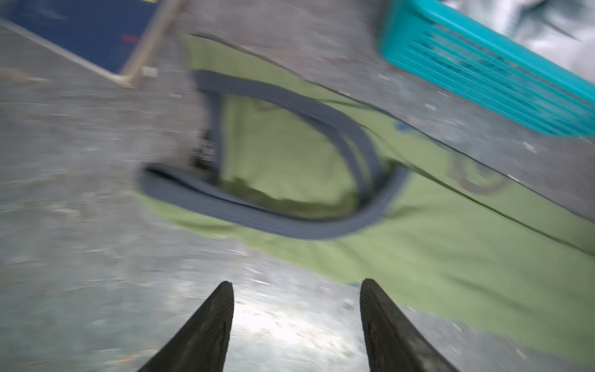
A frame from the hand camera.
Question: Find the distance between the spot at (120, 326) and the camera. (in cm) A rough figure will do. Number only.
Answer: 20

Question: What's the additional depth of the spot at (483, 167) compared with the blue book at (80, 29) in cm? A rough figure will do. Number only.
Answer: 8

Question: Find the distance between the spot at (76, 169) and the camera. (in cm) A rough figure will do. Number only.
Answer: 20

Question: how far away is the teal basket at (483, 67) from the camera in this shot
(in cm) A rough figure will do. Number only.
Answer: 20

Question: Estimate depth: the spot at (65, 52). (in cm) A rough figure will do. Number only.
Answer: 20

Question: Find the distance between the blue book at (80, 29) and the spot at (284, 339). (in cm) A rough figure will do. Number only.
Answer: 35

